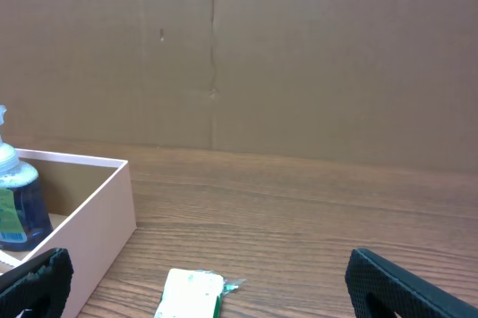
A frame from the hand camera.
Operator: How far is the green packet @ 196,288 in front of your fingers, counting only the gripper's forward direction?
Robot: 0.132 m
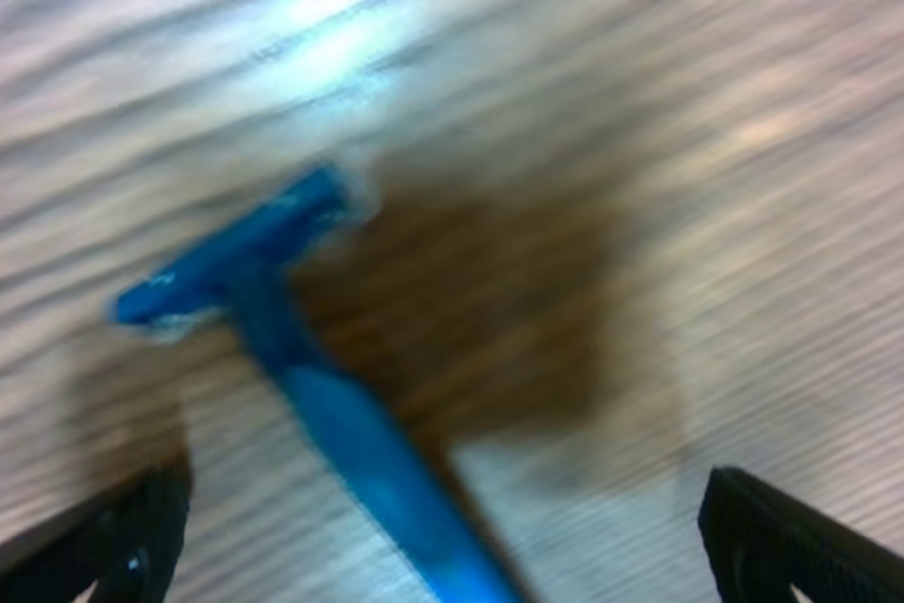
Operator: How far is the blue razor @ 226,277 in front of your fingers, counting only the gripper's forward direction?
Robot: 0.007 m
